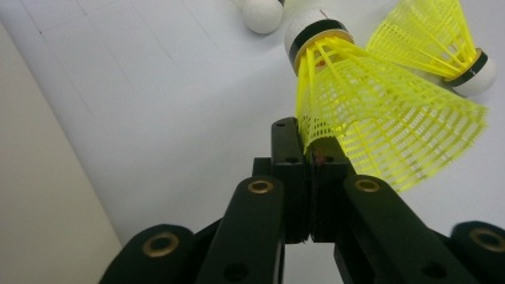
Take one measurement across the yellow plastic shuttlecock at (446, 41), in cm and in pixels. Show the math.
True span ≈ 7.7 cm
Endpoints: (388, 14), (493, 63)
Span in pixels = sqrt((493 - 388)^2 + (63 - 14)^2) = 116 px
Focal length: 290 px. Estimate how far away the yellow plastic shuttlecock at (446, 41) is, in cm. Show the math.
Distance from the camera = focal length * true span / span in pixels = 290 * 7.7 / 116 = 19.2 cm
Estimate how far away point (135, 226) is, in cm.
15.8
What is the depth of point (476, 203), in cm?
17.9
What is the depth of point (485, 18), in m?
0.224
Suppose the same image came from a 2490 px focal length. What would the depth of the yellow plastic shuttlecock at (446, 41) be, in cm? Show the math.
Distance from the camera = focal length * true span / span in pixels = 2490 * 7.7 / 116 = 165.3 cm
